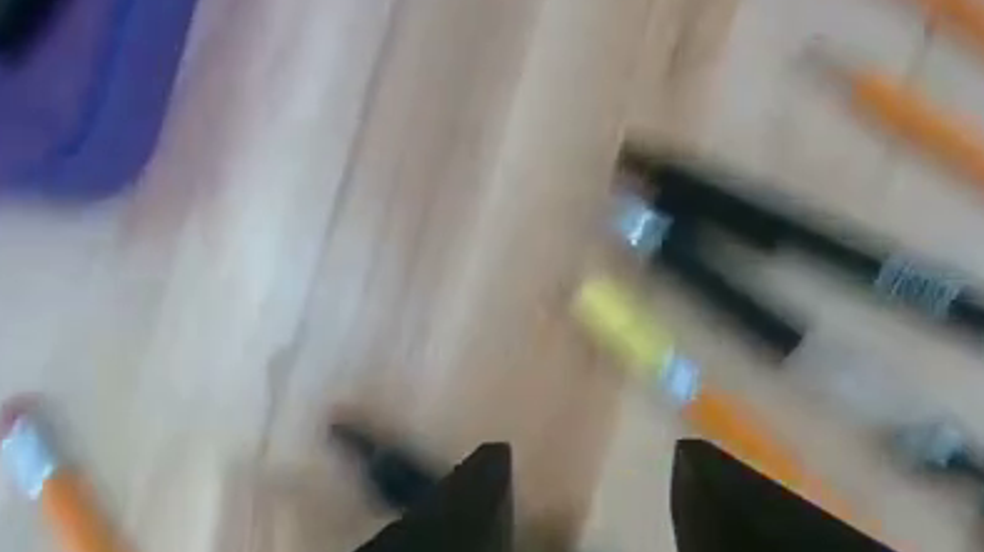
What lateral correction lines the TCP up with the orange pencil at (53, 480)? Roughly is fine. Tell me briefly.
Around 0.12 metres to the left.

Given the gripper's current pointing direction, how far ahead of the fingertips is the orange pencil at (53, 480)? Roughly is fine. Tell me briefly.
Close to 0.06 metres.

Seen from my wrist camera, is the orange pencil at (53, 480) above or below my line, and how far? Roughly is fine. Answer in a sentence.
You need 0.04 metres down.

